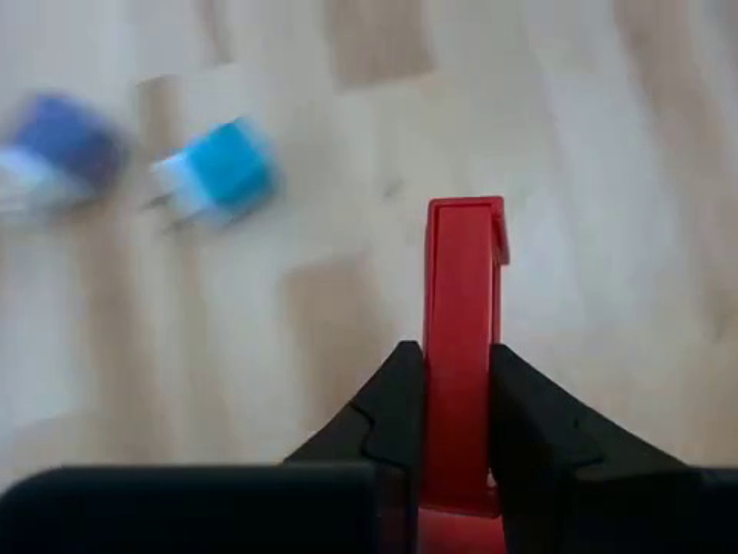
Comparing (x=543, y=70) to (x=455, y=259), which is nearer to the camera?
(x=455, y=259)

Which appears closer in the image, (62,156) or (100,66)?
(62,156)

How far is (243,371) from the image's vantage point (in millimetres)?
206

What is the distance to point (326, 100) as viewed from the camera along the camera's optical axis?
8.80 inches

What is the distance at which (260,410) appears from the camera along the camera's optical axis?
0.204 metres

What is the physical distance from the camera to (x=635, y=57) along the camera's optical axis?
0.731 ft

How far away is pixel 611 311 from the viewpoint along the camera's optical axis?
0.674 feet

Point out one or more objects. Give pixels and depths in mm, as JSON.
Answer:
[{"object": "flat red block", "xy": [463, 333], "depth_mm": 95}]

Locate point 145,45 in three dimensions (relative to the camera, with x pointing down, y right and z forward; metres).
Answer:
(-0.103, -0.099, 0.230)

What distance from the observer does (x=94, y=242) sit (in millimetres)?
217

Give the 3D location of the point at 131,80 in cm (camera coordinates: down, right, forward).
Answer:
(-8.6, -10.4, 22.7)

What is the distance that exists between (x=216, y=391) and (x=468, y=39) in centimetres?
18.9

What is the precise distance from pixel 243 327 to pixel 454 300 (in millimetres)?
132

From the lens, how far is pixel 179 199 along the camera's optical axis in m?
0.216

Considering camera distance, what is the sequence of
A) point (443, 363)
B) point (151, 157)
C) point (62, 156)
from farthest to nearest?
point (151, 157) > point (62, 156) > point (443, 363)

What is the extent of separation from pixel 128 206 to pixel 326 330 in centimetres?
9.9

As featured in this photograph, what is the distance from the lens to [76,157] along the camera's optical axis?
0.204 m

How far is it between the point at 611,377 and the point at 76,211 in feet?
0.769
